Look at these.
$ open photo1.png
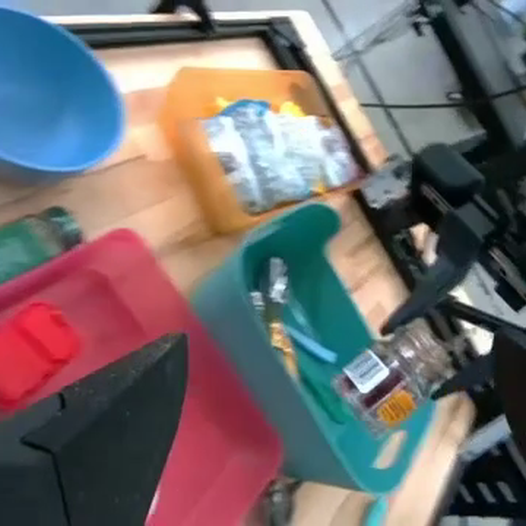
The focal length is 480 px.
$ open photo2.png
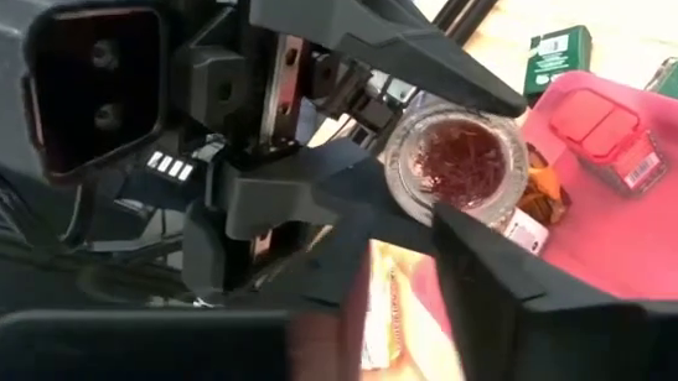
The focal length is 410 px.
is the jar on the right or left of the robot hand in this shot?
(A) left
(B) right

B

